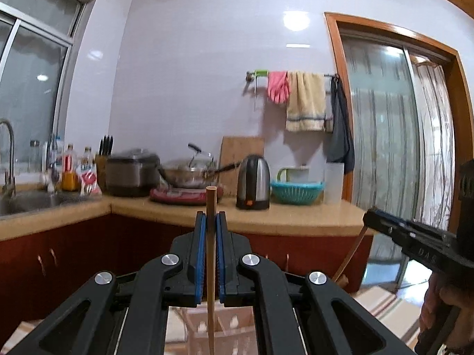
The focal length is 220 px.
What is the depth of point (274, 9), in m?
1.214
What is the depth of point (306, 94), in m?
1.076
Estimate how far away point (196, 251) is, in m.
0.084
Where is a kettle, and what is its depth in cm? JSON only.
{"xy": [254, 177], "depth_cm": 85.1}
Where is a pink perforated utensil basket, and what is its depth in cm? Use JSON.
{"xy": [235, 326], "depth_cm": 30.7}
